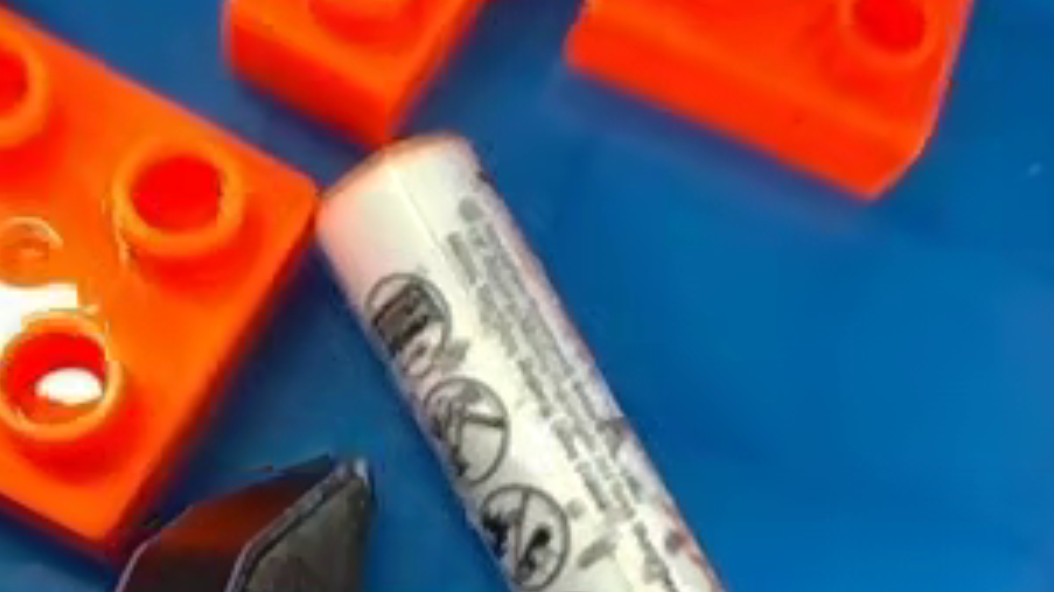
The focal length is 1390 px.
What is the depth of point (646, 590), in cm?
10.3
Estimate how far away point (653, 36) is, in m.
0.121
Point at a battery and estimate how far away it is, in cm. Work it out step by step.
Position in the image: (537, 450)
Endpoints: (456, 492), (615, 402)
Size in pixels = sqrt((615 - 456)**2 + (492 - 402)**2) = 183 px
True size ~ 1.4 cm
Distance from the camera = focal length * true size / size in pixels = 1390 * 1.4 / 183 = 10.6 cm
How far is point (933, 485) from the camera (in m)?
0.123
